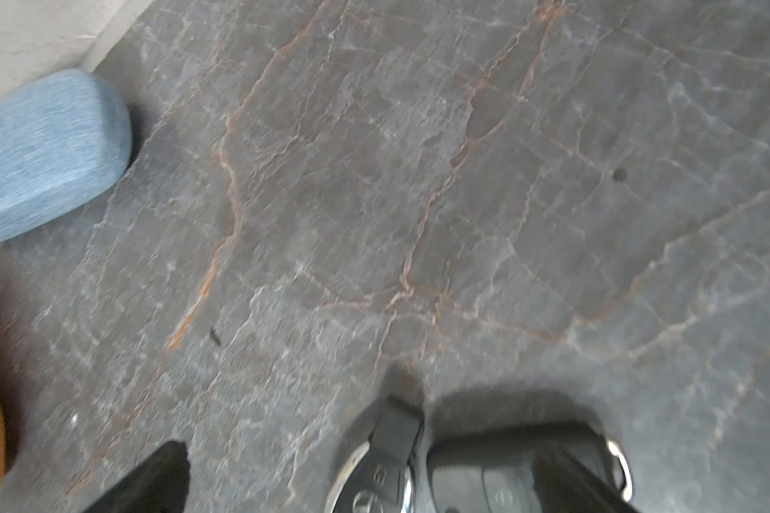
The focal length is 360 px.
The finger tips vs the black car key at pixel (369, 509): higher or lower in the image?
Higher.

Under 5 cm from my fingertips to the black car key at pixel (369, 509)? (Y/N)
N.

